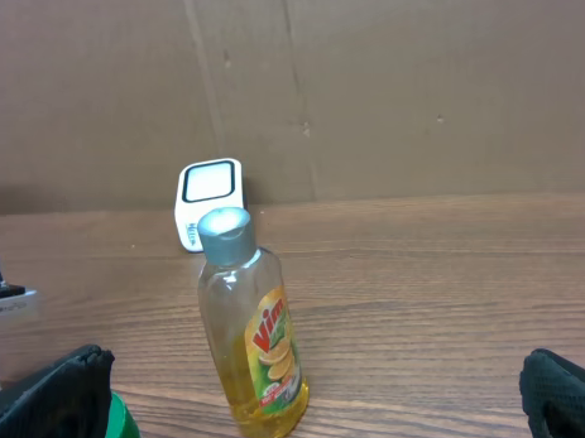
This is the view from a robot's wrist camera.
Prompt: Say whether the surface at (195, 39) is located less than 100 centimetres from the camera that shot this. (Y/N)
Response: Y

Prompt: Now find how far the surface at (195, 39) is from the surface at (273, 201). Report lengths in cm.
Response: about 26.7 centimetres

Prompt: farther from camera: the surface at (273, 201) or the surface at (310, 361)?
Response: the surface at (273, 201)

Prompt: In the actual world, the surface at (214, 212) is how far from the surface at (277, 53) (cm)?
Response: about 40.3 centimetres

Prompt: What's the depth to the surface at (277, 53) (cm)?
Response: about 57.4 centimetres

